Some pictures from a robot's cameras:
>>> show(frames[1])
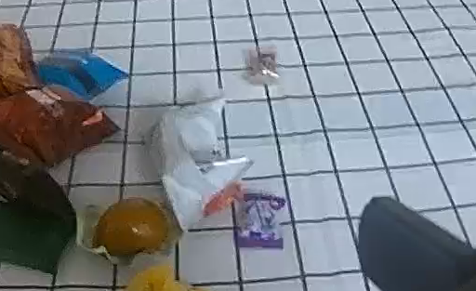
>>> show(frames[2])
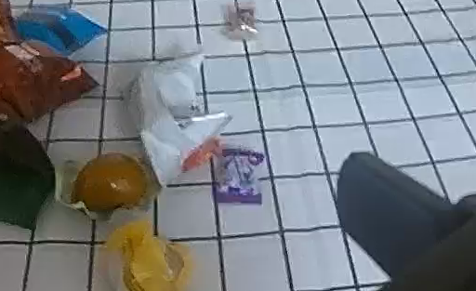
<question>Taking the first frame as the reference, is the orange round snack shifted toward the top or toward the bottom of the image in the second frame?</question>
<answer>toward the top</answer>
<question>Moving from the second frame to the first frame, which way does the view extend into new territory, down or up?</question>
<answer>up</answer>
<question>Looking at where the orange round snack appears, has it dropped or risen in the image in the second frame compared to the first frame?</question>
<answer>risen</answer>
